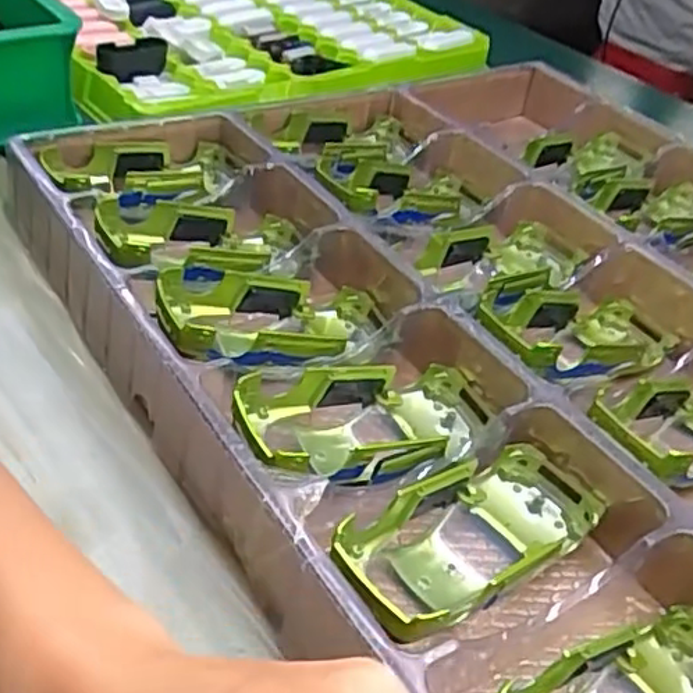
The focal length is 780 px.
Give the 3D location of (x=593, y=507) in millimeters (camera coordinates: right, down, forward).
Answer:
(109, 73, 355)

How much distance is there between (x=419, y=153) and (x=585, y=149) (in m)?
0.138

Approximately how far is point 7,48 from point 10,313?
0.678 ft

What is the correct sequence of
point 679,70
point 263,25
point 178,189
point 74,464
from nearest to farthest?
point 74,464
point 178,189
point 263,25
point 679,70

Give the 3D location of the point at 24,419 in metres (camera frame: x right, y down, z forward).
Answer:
(-0.160, 0.036, 0.373)

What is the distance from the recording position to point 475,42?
79.8cm

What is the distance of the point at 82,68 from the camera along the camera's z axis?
0.668m

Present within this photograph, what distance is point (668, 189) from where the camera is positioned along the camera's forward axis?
618 mm

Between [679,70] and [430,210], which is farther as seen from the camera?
[679,70]

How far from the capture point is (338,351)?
0.406 metres

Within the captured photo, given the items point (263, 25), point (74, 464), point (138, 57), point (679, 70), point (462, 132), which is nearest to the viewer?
point (74, 464)

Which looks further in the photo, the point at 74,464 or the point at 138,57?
the point at 138,57

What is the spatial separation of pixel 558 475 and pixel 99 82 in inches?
19.46

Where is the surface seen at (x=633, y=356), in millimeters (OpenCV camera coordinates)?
(154, 8, 443)

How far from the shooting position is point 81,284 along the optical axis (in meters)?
0.435

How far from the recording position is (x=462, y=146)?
1.944ft

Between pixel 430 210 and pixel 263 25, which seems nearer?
pixel 430 210

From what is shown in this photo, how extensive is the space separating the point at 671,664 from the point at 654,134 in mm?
461

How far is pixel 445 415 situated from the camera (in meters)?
0.406

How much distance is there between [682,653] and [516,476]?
100mm

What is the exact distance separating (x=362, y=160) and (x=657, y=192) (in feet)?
0.735

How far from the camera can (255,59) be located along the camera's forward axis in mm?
728

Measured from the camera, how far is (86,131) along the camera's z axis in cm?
51.3
